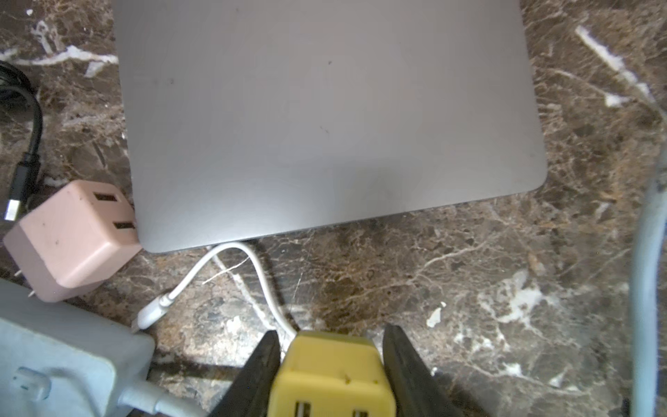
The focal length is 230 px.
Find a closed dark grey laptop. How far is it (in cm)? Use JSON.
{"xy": [325, 119], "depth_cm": 12.1}
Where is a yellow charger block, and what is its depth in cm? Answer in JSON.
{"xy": [331, 375], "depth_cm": 7.0}
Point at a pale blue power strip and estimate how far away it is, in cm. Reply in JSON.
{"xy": [65, 360], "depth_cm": 11.2}
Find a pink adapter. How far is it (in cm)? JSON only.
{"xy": [72, 238], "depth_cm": 11.3}
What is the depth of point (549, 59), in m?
0.128
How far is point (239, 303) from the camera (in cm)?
13.5
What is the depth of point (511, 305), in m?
0.127
